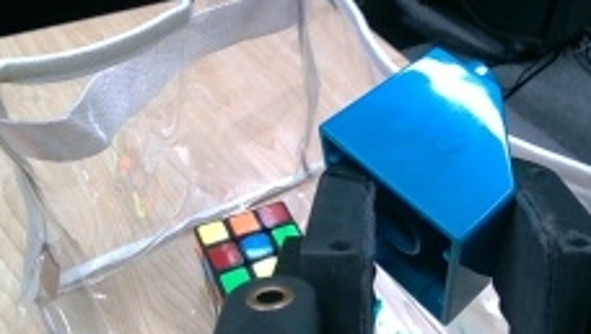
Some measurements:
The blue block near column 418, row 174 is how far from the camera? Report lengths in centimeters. 9.0
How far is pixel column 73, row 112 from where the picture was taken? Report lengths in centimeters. 24.3
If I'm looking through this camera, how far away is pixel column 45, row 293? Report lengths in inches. 14.5
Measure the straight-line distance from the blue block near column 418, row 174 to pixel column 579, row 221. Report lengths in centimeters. 2.6
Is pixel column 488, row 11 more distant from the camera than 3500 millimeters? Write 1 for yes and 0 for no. 0
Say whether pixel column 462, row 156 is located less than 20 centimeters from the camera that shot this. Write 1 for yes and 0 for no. 1
